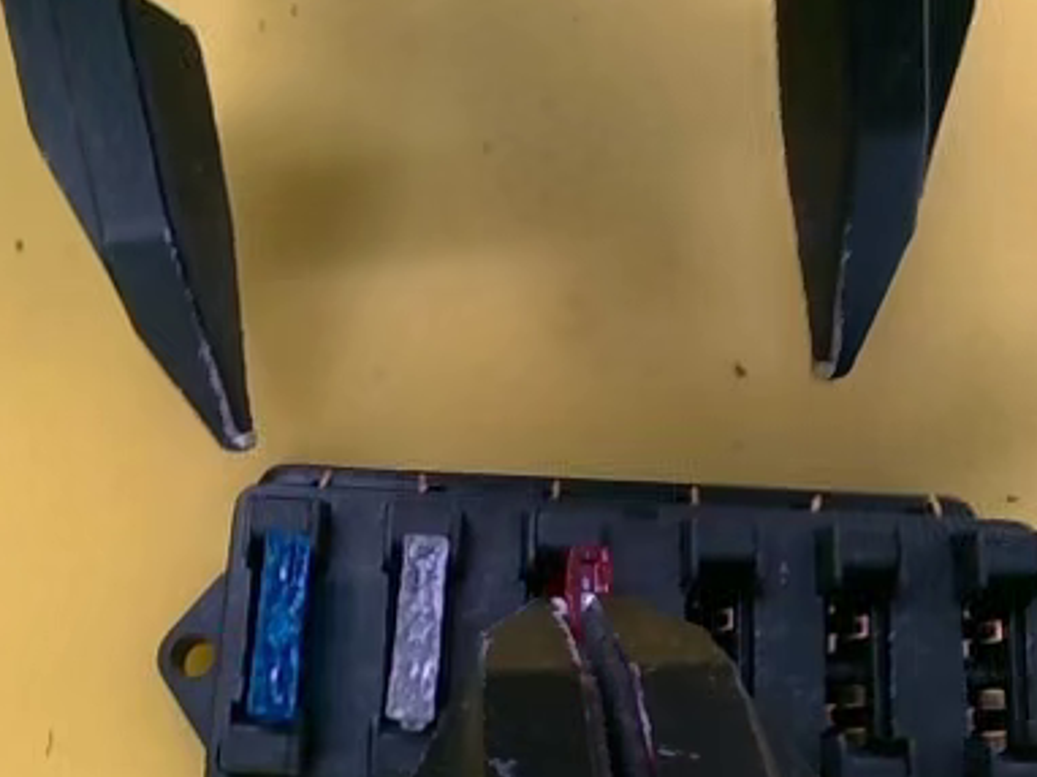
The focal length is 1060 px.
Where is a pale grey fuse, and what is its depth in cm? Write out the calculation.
Pixel: (413, 675)
Edge pixels: (408, 729), (427, 537)
Size in the image = √((427 - 408)² + (729 - 537)²) = 193 px
Actual size ≈ 2.1 cm
Depth = focal length × actual size / size in the image = 1060 × 2.1 / 193 = 11.5 cm
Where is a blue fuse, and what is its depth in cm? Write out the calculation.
Pixel: (280, 612)
Edge pixels: (269, 724), (289, 529)
Size in the image = √((289 - 269)² + (724 - 529)²) = 196 px
Actual size ≈ 2.2 cm
Depth = focal length × actual size / size in the image = 1060 × 2.2 / 196 = 11.9 cm
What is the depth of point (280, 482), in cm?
12.6
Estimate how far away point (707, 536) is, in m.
0.12
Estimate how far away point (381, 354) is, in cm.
14.8
